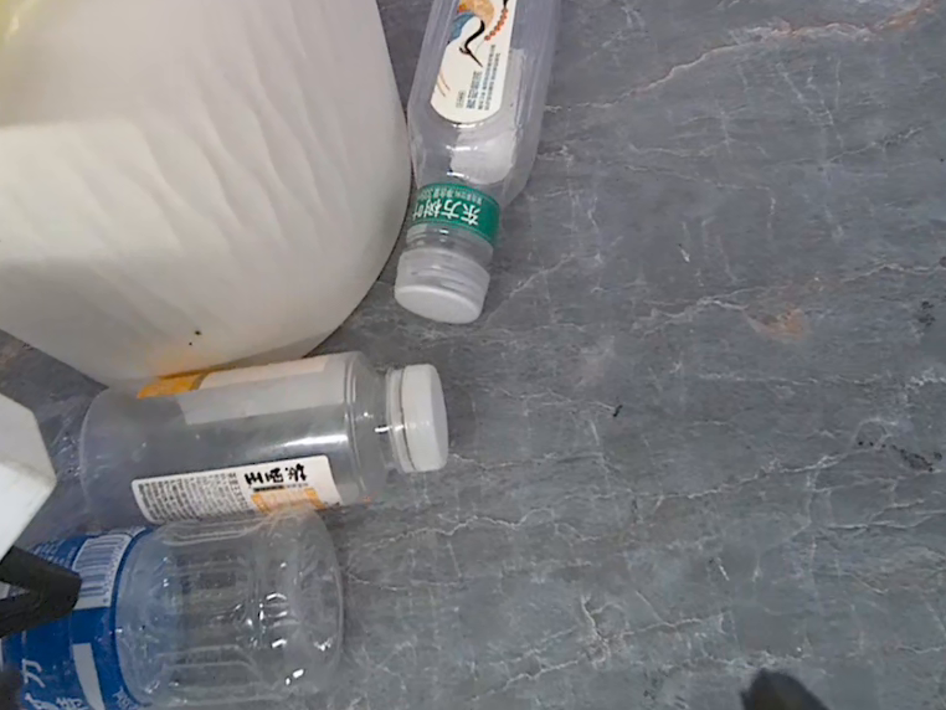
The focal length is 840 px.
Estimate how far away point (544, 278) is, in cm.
39.0
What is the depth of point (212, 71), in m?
0.251
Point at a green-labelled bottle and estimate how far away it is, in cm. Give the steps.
Location: (464, 134)
Edge pixels: (410, 125), (535, 148)
Apparent size = √((535 − 410)² + (148 − 125)²) = 127 px
True size ≈ 5.8 cm
Distance = focal length × true size ÷ apparent size = 840 × 5.8 ÷ 127 = 38.4 cm
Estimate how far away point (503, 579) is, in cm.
33.5
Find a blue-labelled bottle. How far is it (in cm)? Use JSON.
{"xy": [195, 624], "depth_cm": 31.7}
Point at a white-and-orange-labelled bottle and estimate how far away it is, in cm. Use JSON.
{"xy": [260, 438], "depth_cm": 32.8}
